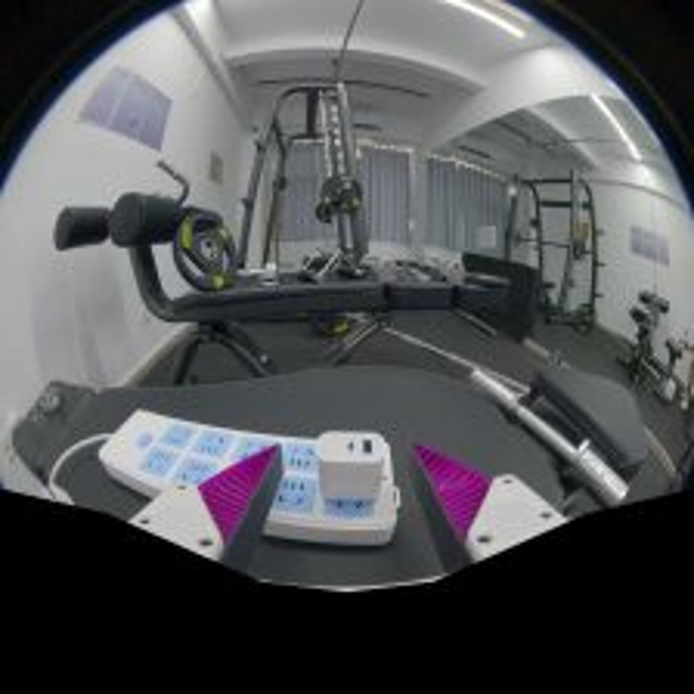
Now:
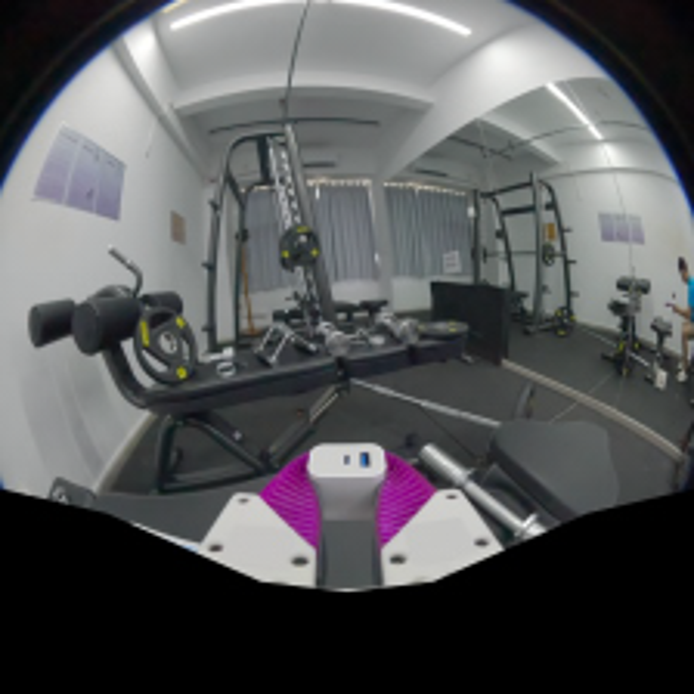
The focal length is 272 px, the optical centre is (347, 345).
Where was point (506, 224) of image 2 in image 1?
[542, 214]
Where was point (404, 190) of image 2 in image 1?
[445, 163]
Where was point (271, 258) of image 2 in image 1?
[305, 210]
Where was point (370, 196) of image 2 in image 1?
[411, 164]
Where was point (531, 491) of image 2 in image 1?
[579, 422]
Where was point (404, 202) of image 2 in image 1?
[444, 175]
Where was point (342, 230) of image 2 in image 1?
[379, 192]
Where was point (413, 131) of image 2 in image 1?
[462, 109]
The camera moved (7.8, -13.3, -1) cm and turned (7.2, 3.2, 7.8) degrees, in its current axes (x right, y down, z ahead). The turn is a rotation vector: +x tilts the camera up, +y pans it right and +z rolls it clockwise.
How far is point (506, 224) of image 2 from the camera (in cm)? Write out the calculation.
In image 1: (542, 214)
Lens distortion: too large to triangulate
Estimated depth ≈ 419.4 cm
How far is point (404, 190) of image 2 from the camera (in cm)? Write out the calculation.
In image 1: (445, 163)
Lens distortion: too large to triangulate
Estimated depth ≈ 435.5 cm
